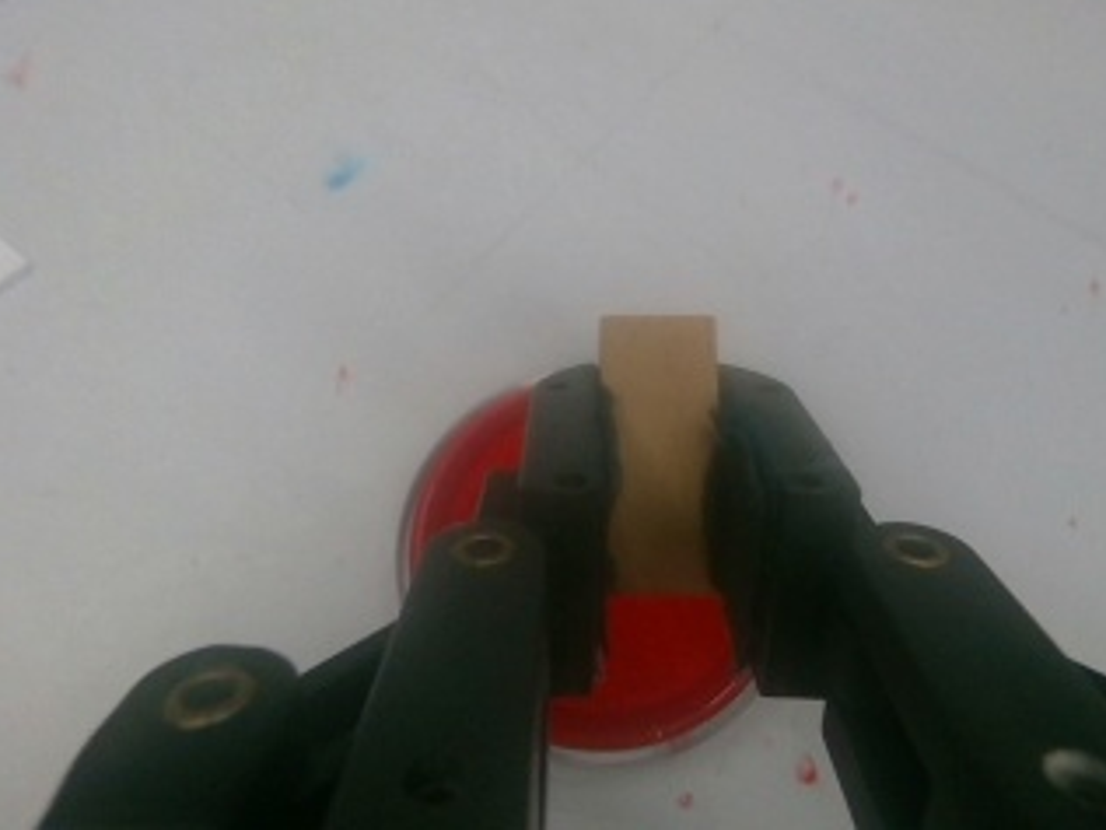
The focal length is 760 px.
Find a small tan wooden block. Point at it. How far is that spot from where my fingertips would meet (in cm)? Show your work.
Where the fingertips would meet: at (653, 453), depth: about 11.2 cm
Small tan wooden block: at (659, 348), depth: about 10.1 cm
Forward = object depth - fingertip depth = 10.1 - 11.2 = -1.1 cm
Right of the fingertips: about 0.0 cm
Down from the fingertips: about -1.5 cm
Straight-line distance = sqrt(forward^2 + right^2 + down^2) = sqrt((-1.1)^2 + 0.0^2 + (-1.5)^2) = 1.9 cm
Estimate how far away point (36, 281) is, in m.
0.180
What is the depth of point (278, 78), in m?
0.214
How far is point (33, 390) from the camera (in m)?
0.169
